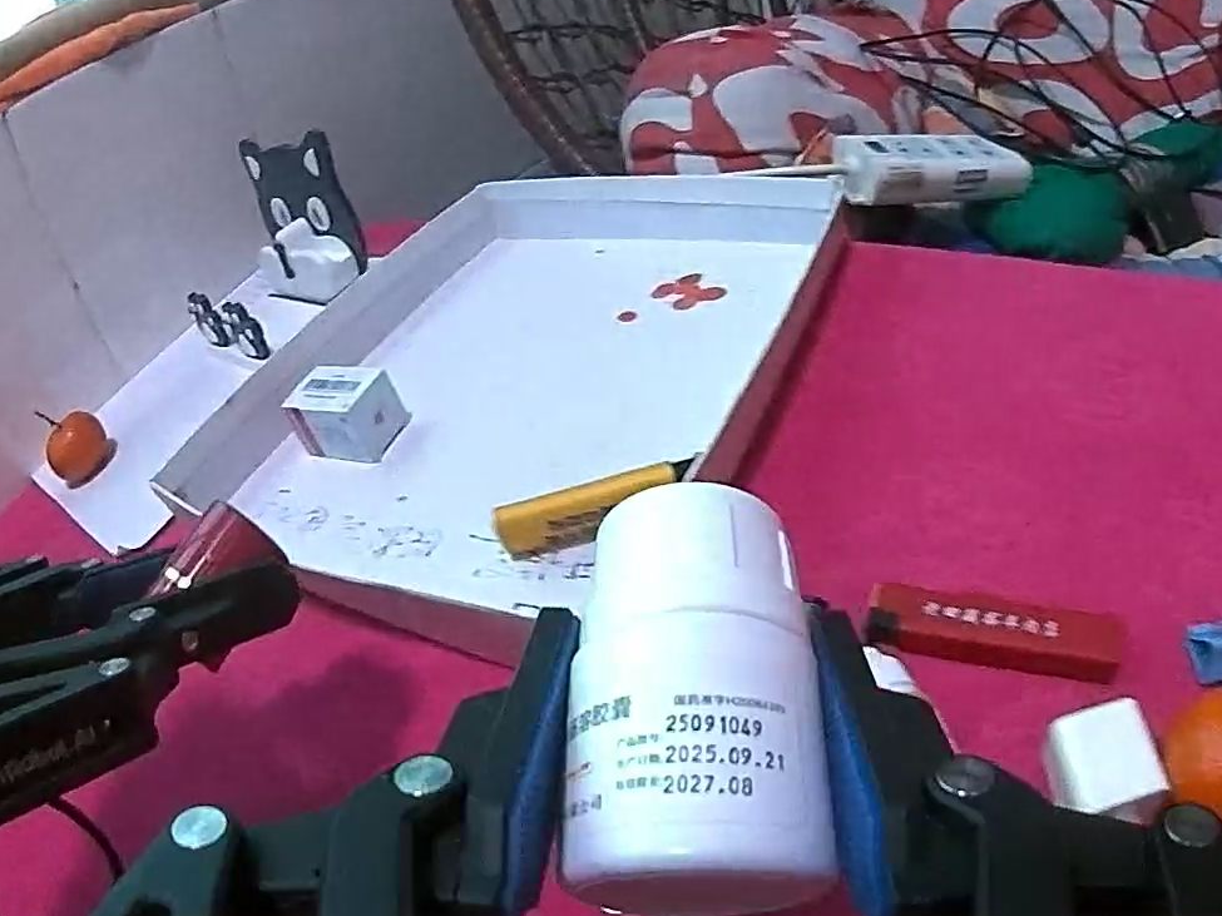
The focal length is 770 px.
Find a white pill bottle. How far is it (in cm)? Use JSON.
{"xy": [693, 708], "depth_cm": 8.5}
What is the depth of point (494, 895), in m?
0.061
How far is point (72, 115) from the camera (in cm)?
37.4
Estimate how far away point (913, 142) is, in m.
0.451
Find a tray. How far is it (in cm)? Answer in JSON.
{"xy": [793, 315], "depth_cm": 32.4}
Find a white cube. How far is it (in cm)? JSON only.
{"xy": [1104, 759], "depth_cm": 15.5}
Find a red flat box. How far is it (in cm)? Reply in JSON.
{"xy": [995, 630], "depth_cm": 20.8}
